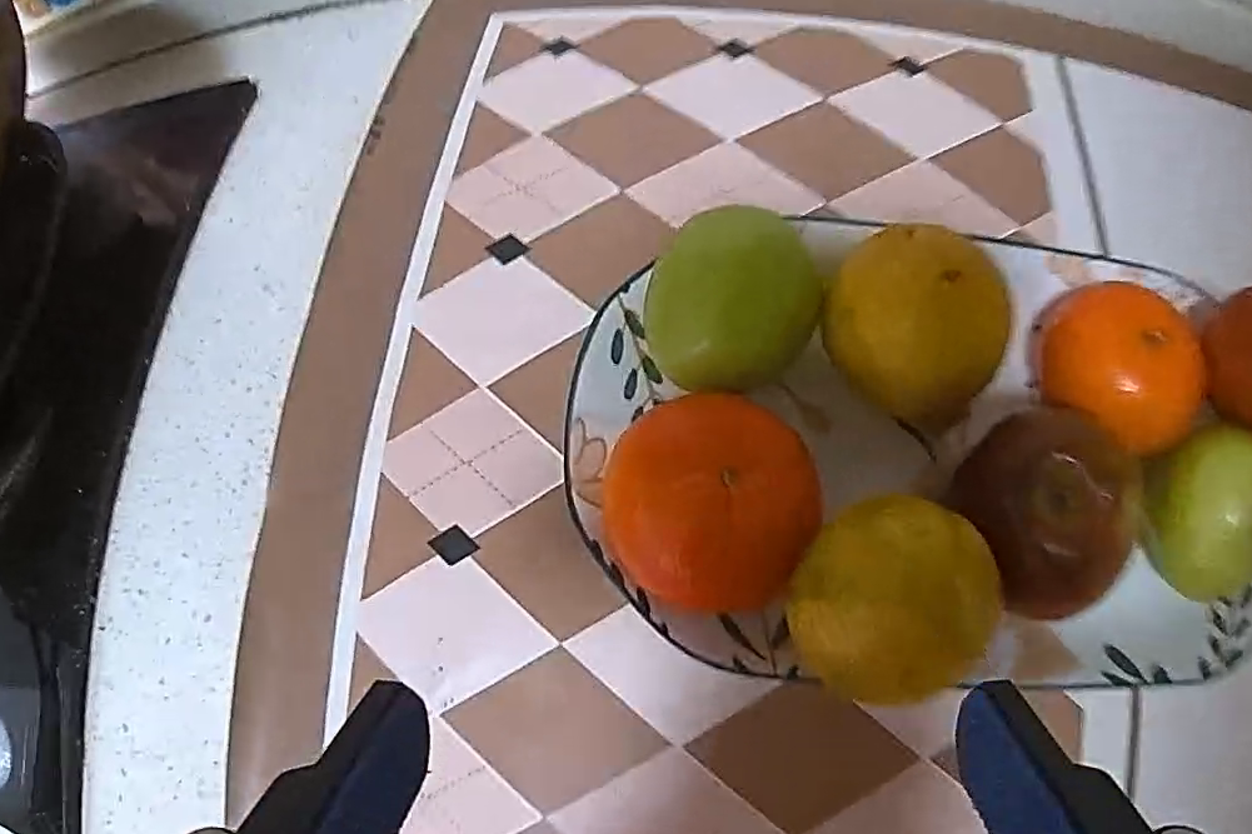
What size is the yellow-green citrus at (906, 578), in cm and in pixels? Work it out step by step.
Real span ≈ 5.5 cm
Edge pixels: (847, 698), (943, 506)
Span in pixels = √((943 - 847)² + (698 - 506)²) = 215 px
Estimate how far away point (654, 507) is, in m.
0.20
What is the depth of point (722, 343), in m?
0.22
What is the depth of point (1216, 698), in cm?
23.2
